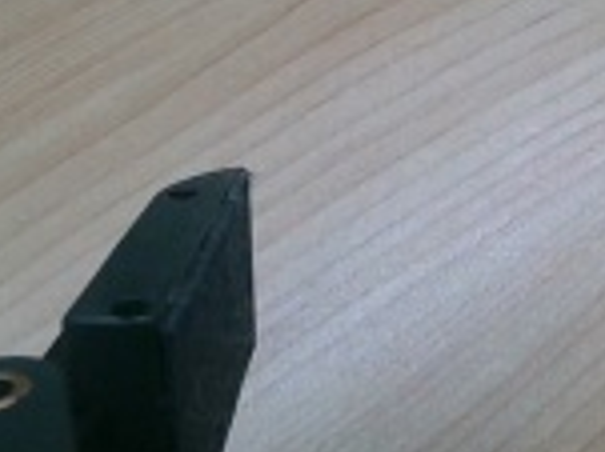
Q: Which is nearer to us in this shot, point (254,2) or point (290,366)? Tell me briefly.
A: Point (290,366) sits closer.
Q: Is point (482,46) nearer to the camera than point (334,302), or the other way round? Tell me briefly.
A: Point (334,302) is closer.
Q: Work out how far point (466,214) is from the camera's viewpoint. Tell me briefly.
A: About 17.0 centimetres from the camera.
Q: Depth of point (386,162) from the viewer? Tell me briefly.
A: Somewhere near 17.9 centimetres.
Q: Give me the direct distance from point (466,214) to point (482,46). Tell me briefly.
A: It comes to 4.6 centimetres.
